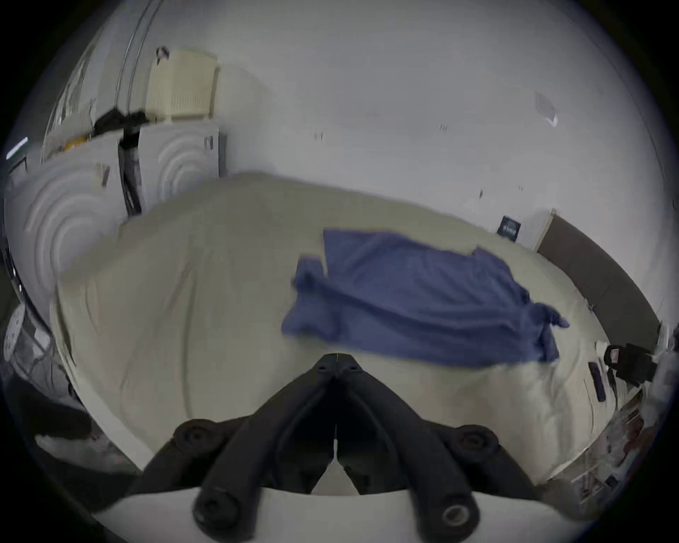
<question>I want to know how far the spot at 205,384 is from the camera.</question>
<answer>I'd estimate 171 millimeters.</answer>
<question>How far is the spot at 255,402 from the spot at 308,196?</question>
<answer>Roughly 718 millimeters in a straight line.</answer>
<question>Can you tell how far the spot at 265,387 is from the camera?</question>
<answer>187 millimeters.</answer>
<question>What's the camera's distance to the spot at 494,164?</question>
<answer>Roughly 815 millimeters from the viewpoint.</answer>
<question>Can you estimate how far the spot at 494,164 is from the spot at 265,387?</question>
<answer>About 1370 millimeters.</answer>
